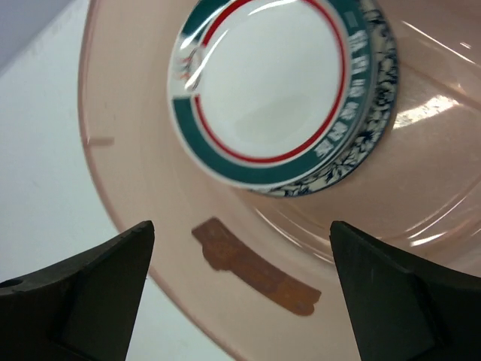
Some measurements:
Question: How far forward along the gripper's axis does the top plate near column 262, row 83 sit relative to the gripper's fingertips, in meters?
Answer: Approx. 0.207 m.

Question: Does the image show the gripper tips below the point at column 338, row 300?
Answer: Nope.

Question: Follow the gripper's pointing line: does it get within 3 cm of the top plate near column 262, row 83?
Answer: Nope.

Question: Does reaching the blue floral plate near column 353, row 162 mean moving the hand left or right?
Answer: Right.

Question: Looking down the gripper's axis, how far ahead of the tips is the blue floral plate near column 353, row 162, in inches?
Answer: Approx. 4.5 in.

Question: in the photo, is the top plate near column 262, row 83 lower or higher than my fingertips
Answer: Higher.

